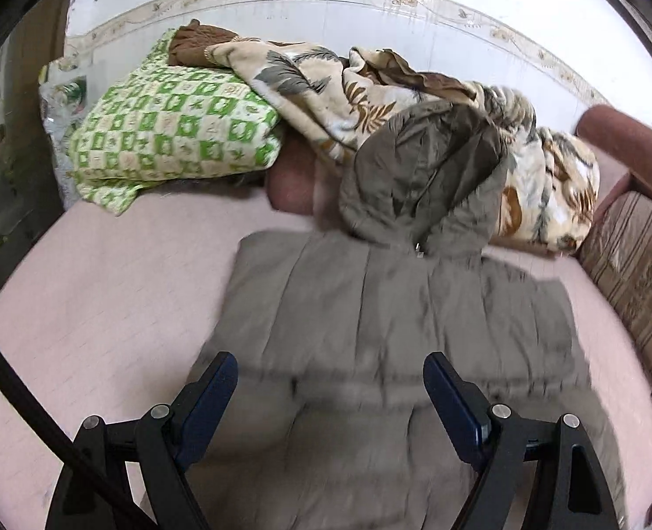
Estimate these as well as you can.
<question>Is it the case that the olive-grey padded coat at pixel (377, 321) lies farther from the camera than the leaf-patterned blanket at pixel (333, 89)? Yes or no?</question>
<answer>No.</answer>
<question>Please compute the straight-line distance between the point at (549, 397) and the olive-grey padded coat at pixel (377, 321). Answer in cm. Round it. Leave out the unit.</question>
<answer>24</answer>
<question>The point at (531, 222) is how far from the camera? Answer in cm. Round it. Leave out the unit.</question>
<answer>44</answer>
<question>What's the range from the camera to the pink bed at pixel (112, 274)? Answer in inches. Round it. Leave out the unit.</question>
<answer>12</answer>
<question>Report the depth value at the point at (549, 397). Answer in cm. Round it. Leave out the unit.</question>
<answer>20</answer>
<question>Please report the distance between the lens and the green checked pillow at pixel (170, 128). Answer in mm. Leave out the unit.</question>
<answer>354</answer>
